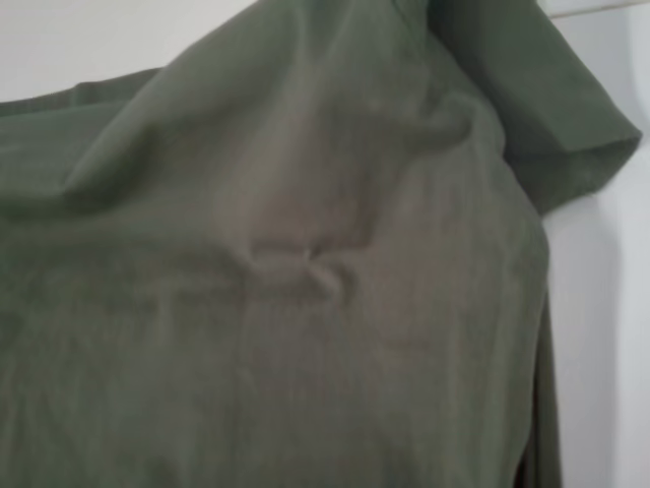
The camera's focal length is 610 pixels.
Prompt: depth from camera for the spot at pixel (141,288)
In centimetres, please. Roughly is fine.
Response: 29 centimetres.

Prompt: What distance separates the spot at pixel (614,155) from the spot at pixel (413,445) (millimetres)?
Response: 128 millimetres.

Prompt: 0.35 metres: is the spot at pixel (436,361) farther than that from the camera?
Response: No.

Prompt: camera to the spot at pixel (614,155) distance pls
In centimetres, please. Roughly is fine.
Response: 23 centimetres.

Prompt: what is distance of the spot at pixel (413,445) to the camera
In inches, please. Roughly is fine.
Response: 8 inches.

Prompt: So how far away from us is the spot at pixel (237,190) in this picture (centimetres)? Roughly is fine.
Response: 25 centimetres.

